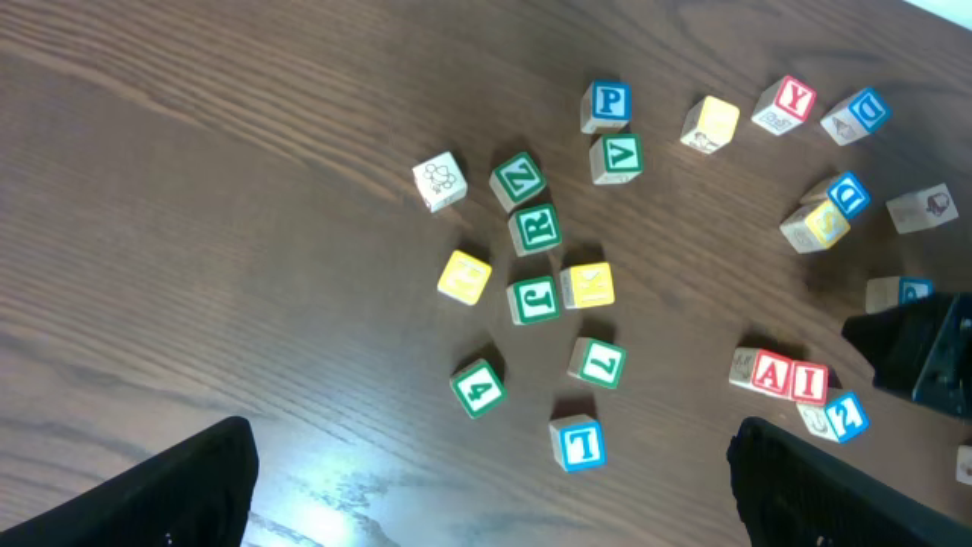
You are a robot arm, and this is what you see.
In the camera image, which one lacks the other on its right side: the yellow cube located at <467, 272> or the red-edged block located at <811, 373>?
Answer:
The red-edged block.
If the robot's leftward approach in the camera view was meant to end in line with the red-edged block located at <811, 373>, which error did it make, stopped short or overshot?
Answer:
Overshot.
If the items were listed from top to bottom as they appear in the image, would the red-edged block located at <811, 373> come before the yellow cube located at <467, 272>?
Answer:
No.
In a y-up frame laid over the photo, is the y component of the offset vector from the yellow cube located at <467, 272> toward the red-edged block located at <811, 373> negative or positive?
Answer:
Negative.
